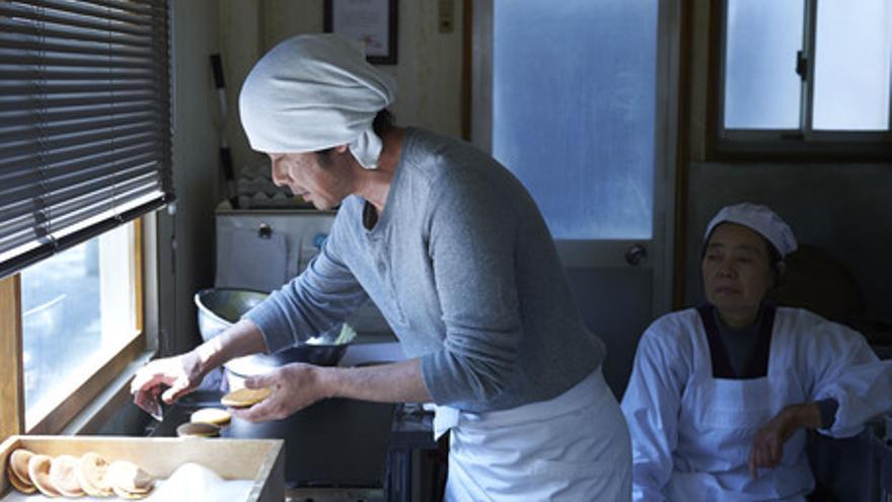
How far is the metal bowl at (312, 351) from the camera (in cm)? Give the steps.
Edge pixels: (194, 302), (342, 359)
True size: about 35.3 cm
Size in pixels = sqrt((342 - 194)^2 + (359 - 302)^2) = 159 px
Focal length: about 1110 px
Distance from the camera = focal length * true size / size in pixels = 1110 * 35.3 / 159 = 246.4 cm
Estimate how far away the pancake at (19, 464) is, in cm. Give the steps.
Edge pixels: (23, 448), (23, 485)
True size: about 5.6 cm
Size in pixels = 485 - 448 = 37 px
Distance from the camera = focal length * true size / size in pixels = 1110 * 5.6 / 37 = 168.0 cm
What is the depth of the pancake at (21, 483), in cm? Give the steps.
Edge pixels: (6, 472), (37, 493)
True size: about 5.7 cm
Size in pixels = sqrt((37 - 6)^2 + (493 - 472)^2) = 37 px
Distance from the camera = focal length * true size / size in pixels = 1110 * 5.7 / 37 = 171.0 cm
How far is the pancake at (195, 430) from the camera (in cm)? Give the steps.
Edge pixels: (176, 429), (220, 431)
True size: about 8.1 cm
Size in pixels = sqrt((220 - 176)^2 + (431 - 429)^2) = 44 px
Distance from the camera = focal length * true size / size in pixels = 1110 * 8.1 / 44 = 204.3 cm
